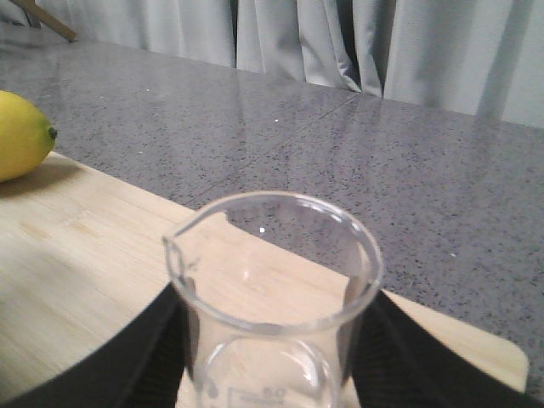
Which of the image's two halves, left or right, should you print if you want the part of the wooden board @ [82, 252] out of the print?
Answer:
right
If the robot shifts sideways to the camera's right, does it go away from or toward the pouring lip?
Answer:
toward
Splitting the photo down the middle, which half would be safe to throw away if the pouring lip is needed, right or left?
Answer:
left
